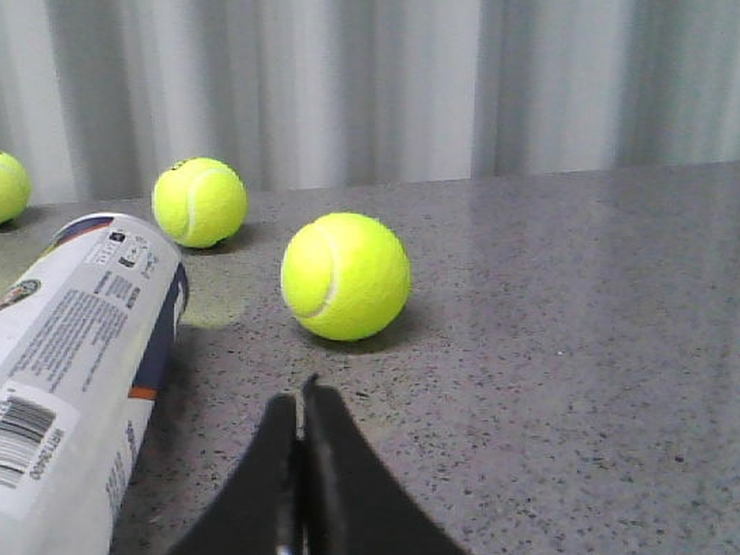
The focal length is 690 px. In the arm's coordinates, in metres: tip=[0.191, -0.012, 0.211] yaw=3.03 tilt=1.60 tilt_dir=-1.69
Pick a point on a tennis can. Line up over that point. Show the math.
Tennis can: at (31, 398)
Where the gripper would land: below the image
Gap right in the image ≈ -0.080 m
Gap up in the image ≈ 0.075 m
Image right, in the arm's axes = (cos(yaw), sin(yaw)) = (cos(3.03), sin(3.03)) = (-0.994, 0.111)
Image up, in the arm's axes = (-sin(yaw), cos(yaw)) = (-0.111, -0.994)
Move = gap right · image right + gap up · image up = -0.080 · (-0.994, 0.111) + 0.075 · (-0.111, -0.994) = (0.071, -0.083) m
Goal = tip + move = (0.191, -0.012) + (0.071, -0.083) = (0.262, -0.095) m
Length of the move = √(0.071² + (-0.083)²) = 0.109 m
Lined up already (within 0.02 m)? 0.109 ≥ 0.02, so no
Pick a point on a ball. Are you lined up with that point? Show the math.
Ball: at (346, 277)
Where the gripper would land: below the image
Gap right in the image ≈ 0.019 m
Gap up in the image ≈ 0.211 m
Image right, in the arm's axes = (cos(yaw), sin(yaw)) = (cos(3.03), sin(3.03)) = (-0.994, 0.111)
Image up, in the arm's axes = (-sin(yaw), cos(yaw)) = (-0.111, -0.994)
Move = gap right · image right + gap up · image up = 0.019 · (-0.994, 0.111) + 0.211 · (-0.111, -0.994) = (-0.042, -0.208) m
Goal = tip + move = (0.191, -0.012) + (-0.042, -0.208) = (0.149, -0.220) m
Length of the move = √((-0.042)² + (-0.208)²) = 0.212 m
Lined up (within 0.02 m)? 0.212 ≥ 0.02, so no
